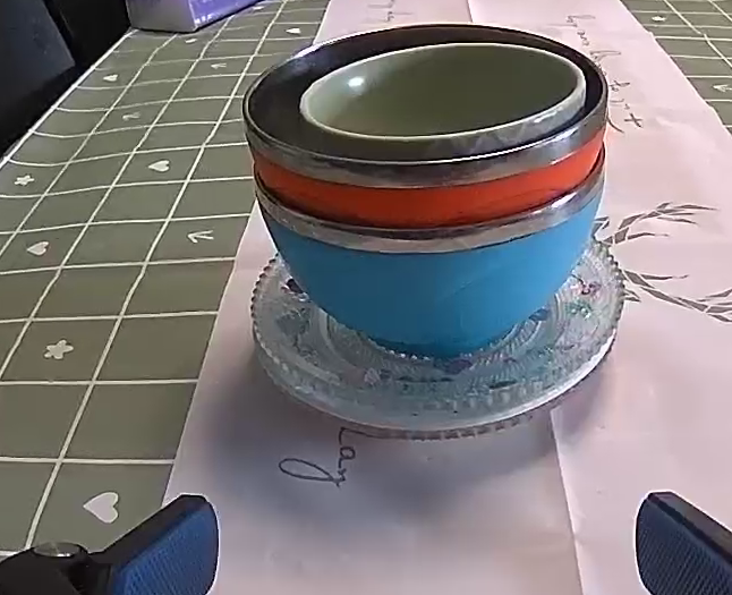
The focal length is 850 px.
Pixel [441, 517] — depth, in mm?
Depth: 281 mm.
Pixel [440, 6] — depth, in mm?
Depth: 803 mm.
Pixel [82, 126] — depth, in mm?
Depth: 624 mm.
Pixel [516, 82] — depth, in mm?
Depth: 303 mm.
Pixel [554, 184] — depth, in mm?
Depth: 262 mm.
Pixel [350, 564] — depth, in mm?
Depth: 268 mm.
